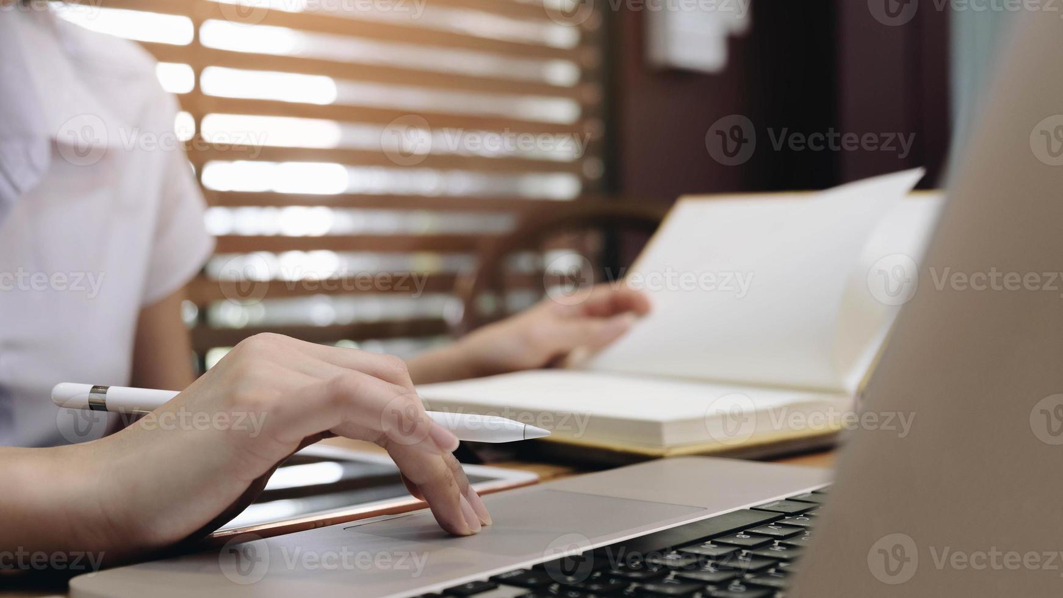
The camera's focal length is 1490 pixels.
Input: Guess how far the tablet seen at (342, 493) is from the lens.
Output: It's roughly 53.2 cm from the lens.
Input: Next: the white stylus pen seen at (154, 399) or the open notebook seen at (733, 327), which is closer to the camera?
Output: Going with the white stylus pen.
